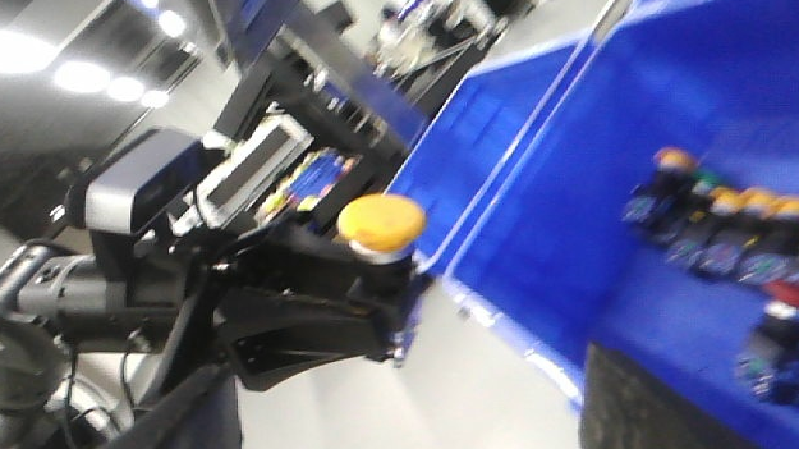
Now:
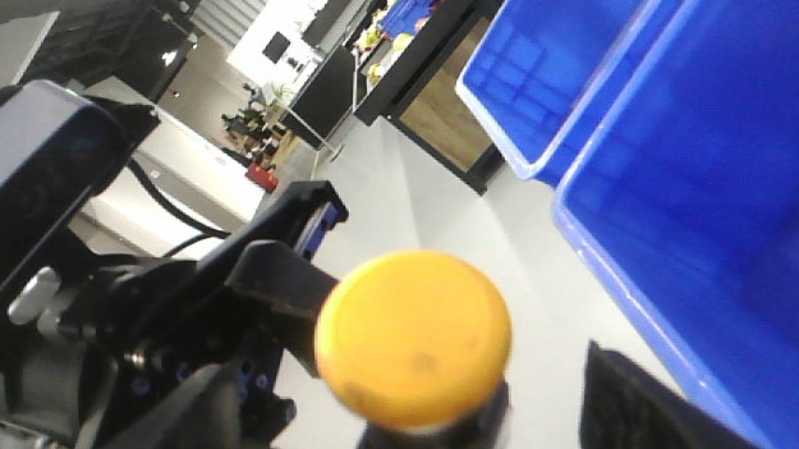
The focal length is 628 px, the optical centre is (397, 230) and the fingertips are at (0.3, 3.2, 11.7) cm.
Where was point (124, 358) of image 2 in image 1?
[212, 268]
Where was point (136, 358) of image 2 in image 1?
[220, 266]
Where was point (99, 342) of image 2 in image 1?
[200, 255]
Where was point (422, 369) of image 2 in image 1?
[388, 225]
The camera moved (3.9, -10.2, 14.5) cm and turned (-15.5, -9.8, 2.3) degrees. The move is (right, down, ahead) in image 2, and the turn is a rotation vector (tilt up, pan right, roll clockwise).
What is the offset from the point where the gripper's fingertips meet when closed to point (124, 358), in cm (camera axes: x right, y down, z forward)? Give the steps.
In image 1: (212, 268)
Lens distortion: small
Corrected for the turn = (212, 268) rotated by (15.5, 9.8, -2.3) degrees = (321, 103)
Disparity in y = 103 − 358 = -255 px
Pixels from centre = 103 − 230 = -127 px
Depth = (focal length × move down − pixels from centre × move ahead) / disparity = (628 × (-10.2) − (-127) × 14.5) / (-255) = (-6405.6 − (-1841.5)) / (-255) = -4564.1 / (-255) = 17.9 cm
Right of the camera = (x − centre x) × depth / focal length = (124 − 397) × 17.9 / 628 = -7.8 cm
Down from the camera = (y − centre y) × depth / focal length = (358 − 230) × 17.9 / 628 = 3.6 cm
From the fingertips = (right, down, depth) − fingertips = (-7.8, 3.6, 17.9) − (0.3, 3.2, 11.7) = (-8.1, 0.4, 6.2) cm
Would the fingertips close on that exact spot? no
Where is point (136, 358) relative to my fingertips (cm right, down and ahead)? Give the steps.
In image 1: (220, 266)
Lens distortion: small
Corrected for the turn = (220, 266) rotated by (15.5, 9.8, -2.3) degrees = (328, 100)
Disparity in y = 100 − 358 = -258 px
Pixels from centre = 100 − 230 = -130 px
Depth = (focal length × move down − pixels from centre × move ahead) / disparity = (628 × (-10.2) − (-130) × 14.5) / (-258) = (-6405.6 − (-1885)) / (-258) = -4520.6 / (-258) = 17.5 cm
Right of the camera = (x − centre x) × depth / focal length = (136 − 397) × 17.5 / 628 = -7.3 cm
Down from the camera = (y − centre y) × depth / focal length = (358 − 230) × 17.5 / 628 = 3.6 cm
From the fingertips = (right, down, depth) − fingertips = (-7.3, 3.6, 17.5) − (0.3, 3.2, 11.7) = (-7.6, 0.4, 5.8) cm
Would the fingertips close on that exact spot? no
